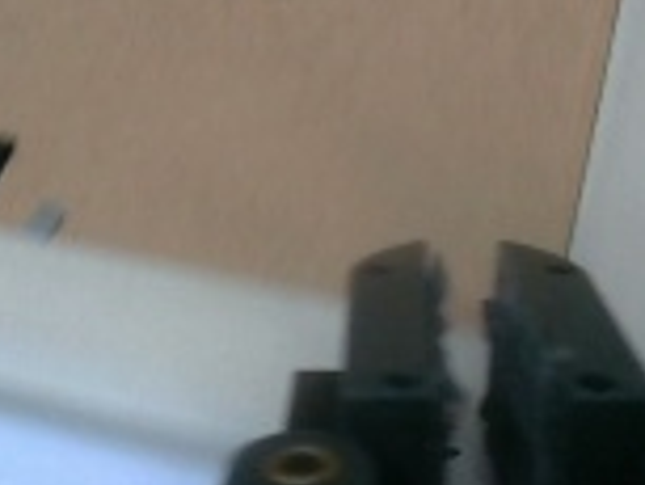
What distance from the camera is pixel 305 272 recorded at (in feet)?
0.45

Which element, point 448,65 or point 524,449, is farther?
point 448,65

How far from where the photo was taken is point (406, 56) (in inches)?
6.60

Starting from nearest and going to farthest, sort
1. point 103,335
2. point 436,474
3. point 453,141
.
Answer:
point 436,474
point 103,335
point 453,141

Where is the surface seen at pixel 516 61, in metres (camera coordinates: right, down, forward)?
(0.035, -0.032, 0.165)

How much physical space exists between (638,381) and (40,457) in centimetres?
9.9

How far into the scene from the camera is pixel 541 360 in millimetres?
79

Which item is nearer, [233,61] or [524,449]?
[524,449]

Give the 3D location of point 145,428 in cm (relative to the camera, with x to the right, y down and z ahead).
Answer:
(-2.4, 2.5, 12.5)

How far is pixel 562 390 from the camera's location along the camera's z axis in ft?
0.24

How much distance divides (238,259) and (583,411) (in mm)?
76

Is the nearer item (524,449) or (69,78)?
(524,449)

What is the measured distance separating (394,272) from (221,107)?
0.260 feet

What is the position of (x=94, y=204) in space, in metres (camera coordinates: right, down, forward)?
(-0.037, -0.006, 0.154)

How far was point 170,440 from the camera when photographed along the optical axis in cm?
12.6

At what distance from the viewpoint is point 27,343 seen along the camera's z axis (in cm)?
13.0

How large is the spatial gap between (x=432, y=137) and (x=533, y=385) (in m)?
0.08

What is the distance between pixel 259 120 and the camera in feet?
0.54

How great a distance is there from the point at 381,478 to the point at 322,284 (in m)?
0.06

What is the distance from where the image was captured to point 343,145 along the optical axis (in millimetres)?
157

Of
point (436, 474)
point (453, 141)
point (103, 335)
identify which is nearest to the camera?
point (436, 474)

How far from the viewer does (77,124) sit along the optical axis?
0.17 metres
